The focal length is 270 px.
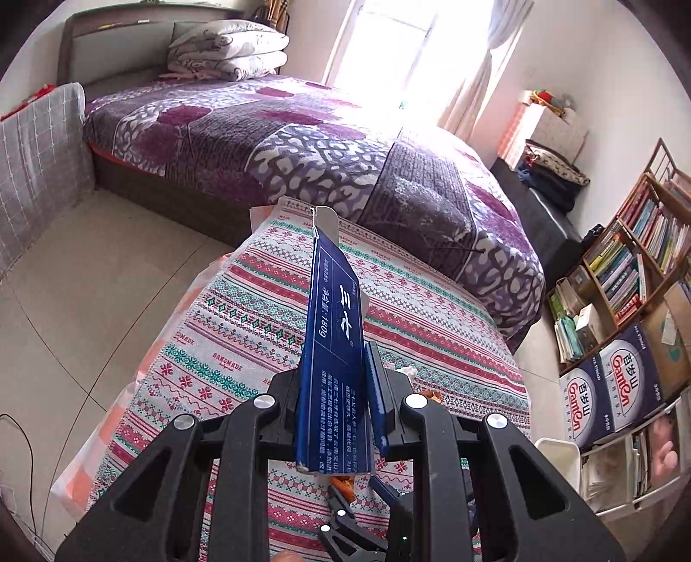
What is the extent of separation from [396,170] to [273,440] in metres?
0.661

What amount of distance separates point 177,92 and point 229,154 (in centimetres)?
73.7

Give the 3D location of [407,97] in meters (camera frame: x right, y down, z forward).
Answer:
(0.639, -1.792, 2.008)

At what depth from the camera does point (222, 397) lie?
0.889 ft

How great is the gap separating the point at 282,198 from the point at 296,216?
0.057m

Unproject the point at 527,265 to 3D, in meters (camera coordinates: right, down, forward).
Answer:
(0.484, -0.054, 0.567)

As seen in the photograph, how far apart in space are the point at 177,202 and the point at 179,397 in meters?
0.658

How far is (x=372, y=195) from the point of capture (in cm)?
54.7

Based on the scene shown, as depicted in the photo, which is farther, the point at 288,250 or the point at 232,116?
the point at 232,116

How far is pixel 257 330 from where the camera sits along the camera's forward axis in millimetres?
343

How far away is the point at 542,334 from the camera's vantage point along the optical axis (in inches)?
39.87

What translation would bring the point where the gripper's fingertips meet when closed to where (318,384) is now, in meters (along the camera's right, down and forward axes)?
(-0.007, -0.003, -0.048)

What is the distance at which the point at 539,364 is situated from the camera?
0.872m

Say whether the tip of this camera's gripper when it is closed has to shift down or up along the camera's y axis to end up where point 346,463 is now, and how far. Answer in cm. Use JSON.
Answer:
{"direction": "down", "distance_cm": 2.3}

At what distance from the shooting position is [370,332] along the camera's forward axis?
397 mm

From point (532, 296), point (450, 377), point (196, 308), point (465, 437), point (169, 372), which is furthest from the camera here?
point (532, 296)

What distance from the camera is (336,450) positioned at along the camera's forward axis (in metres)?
0.073

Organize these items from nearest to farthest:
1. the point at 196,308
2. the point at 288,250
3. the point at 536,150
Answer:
the point at 196,308 → the point at 288,250 → the point at 536,150

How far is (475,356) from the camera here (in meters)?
0.426

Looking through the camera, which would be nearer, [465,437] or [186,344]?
[465,437]

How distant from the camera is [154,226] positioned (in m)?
0.735

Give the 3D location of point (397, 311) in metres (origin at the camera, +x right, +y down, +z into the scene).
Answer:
(0.092, 0.042, 0.428)

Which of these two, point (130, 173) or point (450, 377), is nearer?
point (450, 377)

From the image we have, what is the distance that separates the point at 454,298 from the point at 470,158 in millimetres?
1062

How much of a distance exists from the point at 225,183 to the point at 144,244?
37.9 centimetres

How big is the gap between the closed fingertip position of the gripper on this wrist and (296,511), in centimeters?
23.1

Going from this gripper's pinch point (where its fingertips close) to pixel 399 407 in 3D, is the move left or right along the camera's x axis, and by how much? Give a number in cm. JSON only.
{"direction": "right", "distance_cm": 1.9}
